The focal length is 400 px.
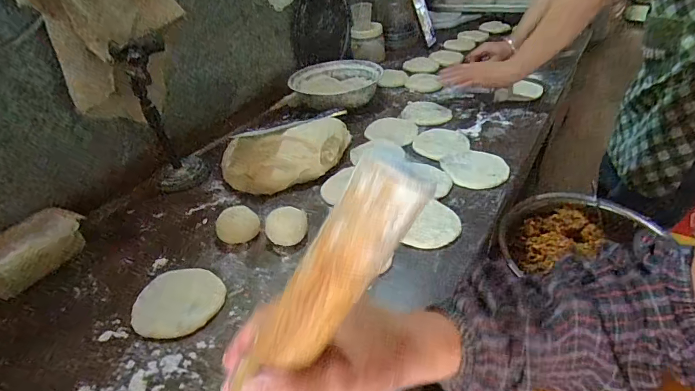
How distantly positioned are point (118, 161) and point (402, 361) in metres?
0.639

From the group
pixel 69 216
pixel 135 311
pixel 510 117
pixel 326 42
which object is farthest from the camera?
pixel 326 42

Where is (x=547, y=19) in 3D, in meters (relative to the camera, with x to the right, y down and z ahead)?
(0.402, -0.355, 0.813)

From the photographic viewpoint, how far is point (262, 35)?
1.014m

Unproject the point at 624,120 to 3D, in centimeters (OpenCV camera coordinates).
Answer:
(73.4, -19.9, 106.7)

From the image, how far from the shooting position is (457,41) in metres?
1.322

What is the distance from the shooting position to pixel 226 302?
1.699 ft

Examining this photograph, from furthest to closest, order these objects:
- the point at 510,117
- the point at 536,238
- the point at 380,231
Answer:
the point at 510,117, the point at 536,238, the point at 380,231

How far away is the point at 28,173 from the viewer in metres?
0.623

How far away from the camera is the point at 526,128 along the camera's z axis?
0.870 m

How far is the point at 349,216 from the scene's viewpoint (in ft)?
0.642

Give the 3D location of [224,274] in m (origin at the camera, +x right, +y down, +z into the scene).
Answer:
(-0.172, 0.110, 0.564)

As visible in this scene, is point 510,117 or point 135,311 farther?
point 510,117

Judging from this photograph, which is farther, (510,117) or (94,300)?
(510,117)

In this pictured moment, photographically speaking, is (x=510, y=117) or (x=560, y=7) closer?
(x=560, y=7)

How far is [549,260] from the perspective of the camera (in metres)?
0.681

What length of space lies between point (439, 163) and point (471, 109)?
261mm

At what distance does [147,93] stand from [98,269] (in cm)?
29.9

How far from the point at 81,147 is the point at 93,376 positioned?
0.382 metres

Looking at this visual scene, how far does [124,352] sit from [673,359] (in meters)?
0.529

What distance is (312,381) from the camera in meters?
0.225

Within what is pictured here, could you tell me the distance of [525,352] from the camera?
11.00 inches

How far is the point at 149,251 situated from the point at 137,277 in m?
0.051
